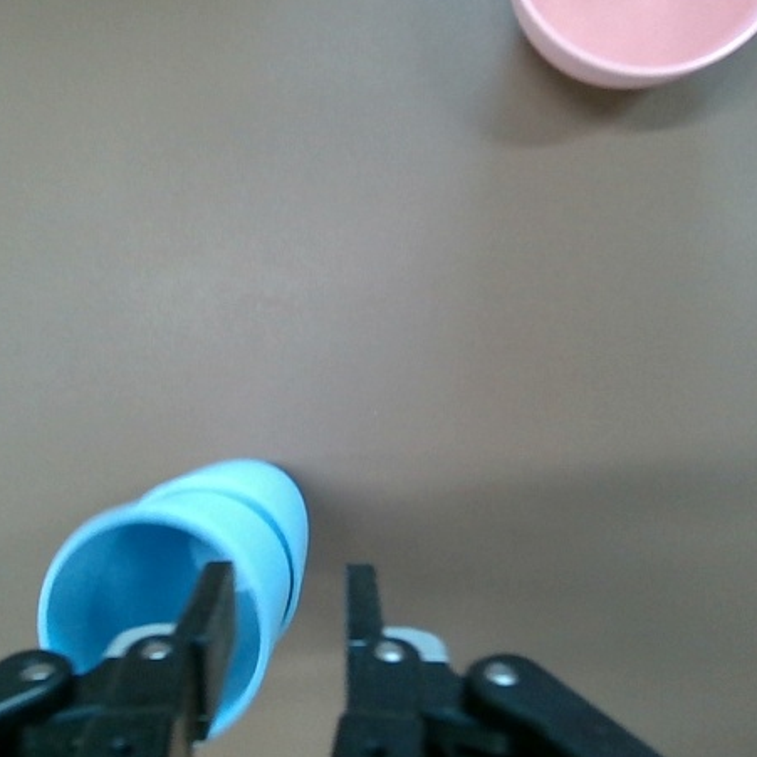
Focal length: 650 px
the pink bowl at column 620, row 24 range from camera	348 mm
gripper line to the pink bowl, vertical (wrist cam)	222 mm up
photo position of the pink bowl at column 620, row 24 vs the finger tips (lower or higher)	higher
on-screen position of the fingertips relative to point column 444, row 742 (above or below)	above
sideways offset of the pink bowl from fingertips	167 mm to the right
